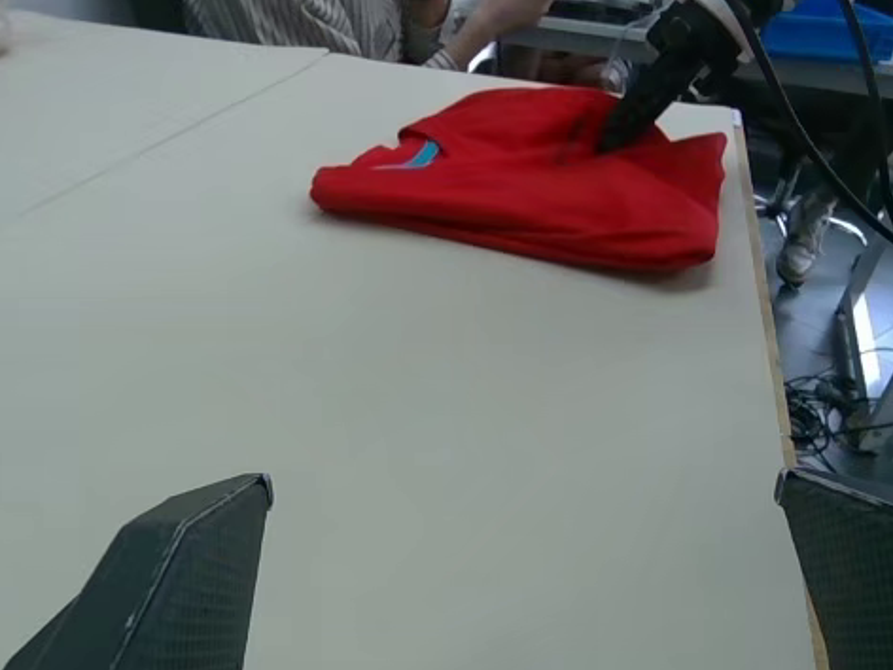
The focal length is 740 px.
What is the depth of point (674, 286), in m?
0.389
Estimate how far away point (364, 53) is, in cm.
101.5
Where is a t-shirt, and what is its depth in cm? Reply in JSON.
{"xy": [504, 171], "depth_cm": 47.5}
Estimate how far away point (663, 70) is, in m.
0.480
